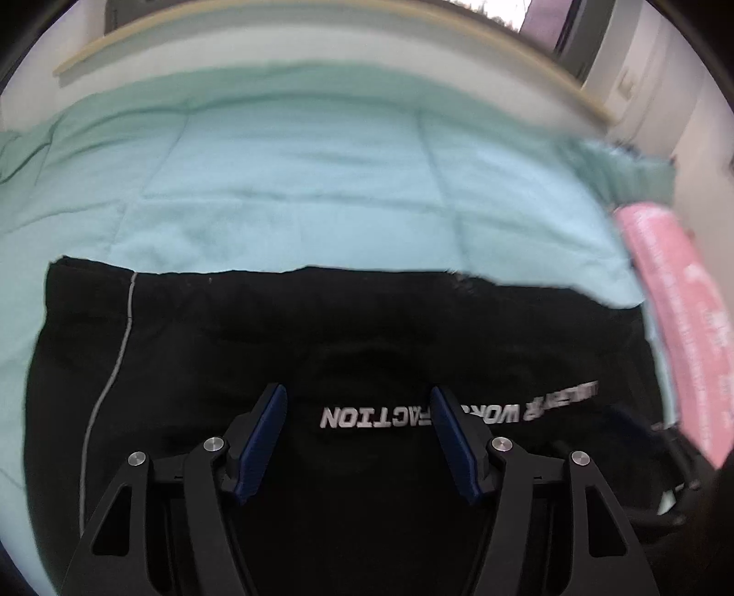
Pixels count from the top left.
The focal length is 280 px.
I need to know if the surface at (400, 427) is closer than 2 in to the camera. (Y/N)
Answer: N.
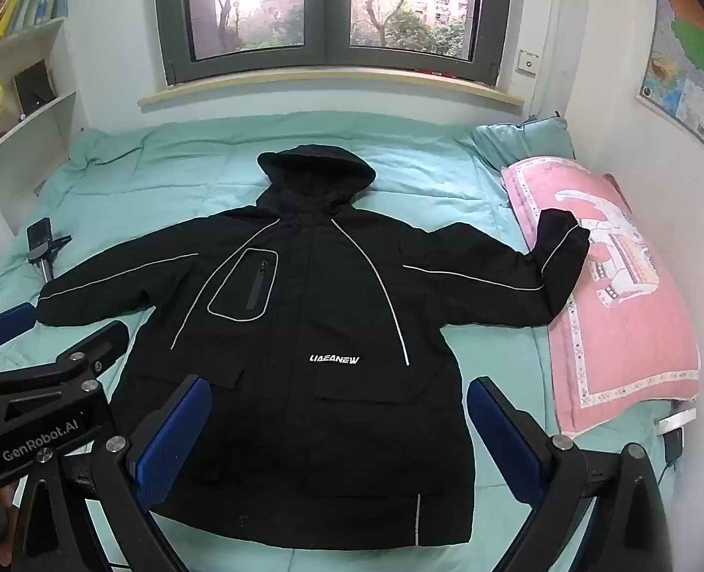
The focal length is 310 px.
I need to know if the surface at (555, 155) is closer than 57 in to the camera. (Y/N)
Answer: Y.
